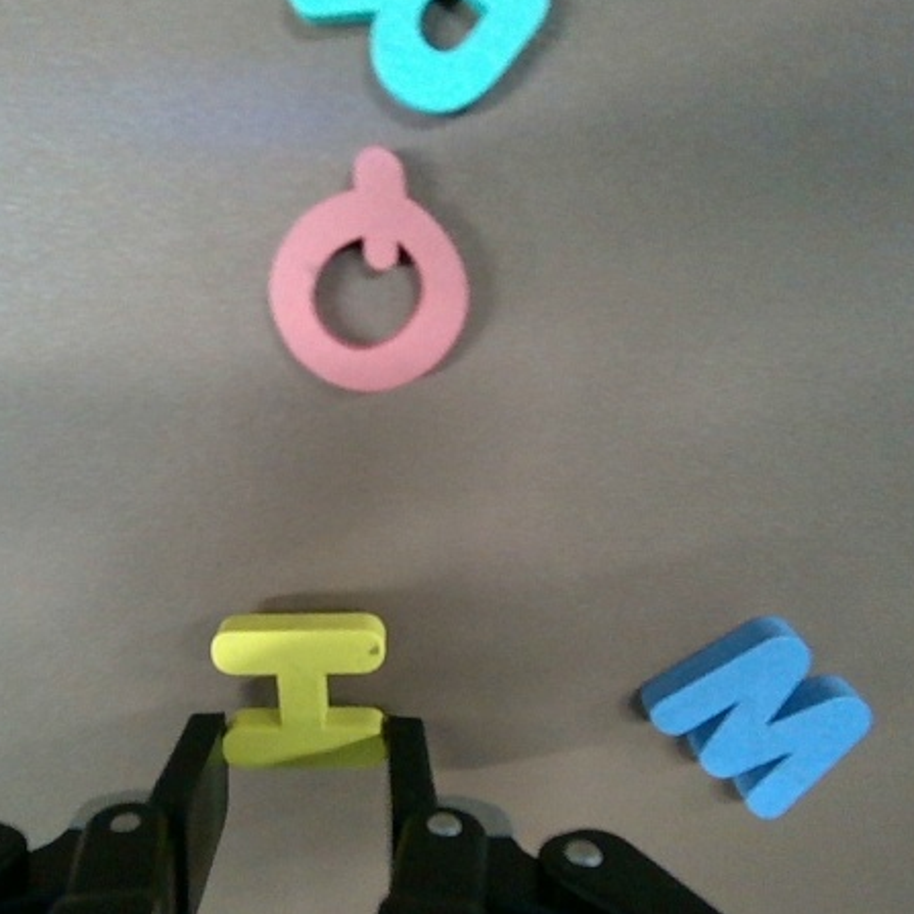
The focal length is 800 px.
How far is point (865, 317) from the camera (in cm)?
13.5
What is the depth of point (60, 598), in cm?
15.8
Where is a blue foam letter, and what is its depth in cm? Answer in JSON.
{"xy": [767, 726], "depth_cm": 15.5}
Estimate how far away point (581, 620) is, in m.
0.16
